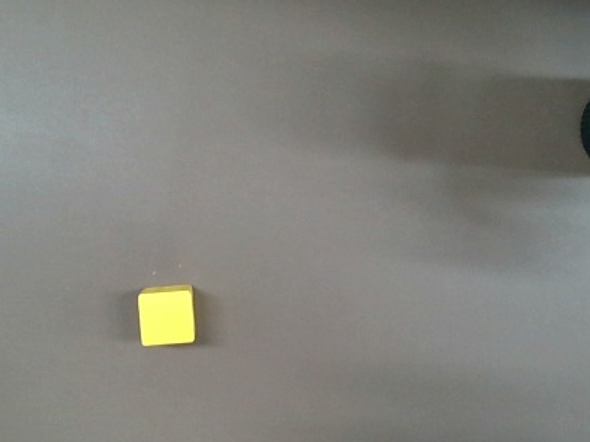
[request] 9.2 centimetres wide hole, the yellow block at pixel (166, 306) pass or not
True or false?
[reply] true
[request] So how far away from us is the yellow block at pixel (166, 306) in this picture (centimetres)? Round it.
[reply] 53 centimetres
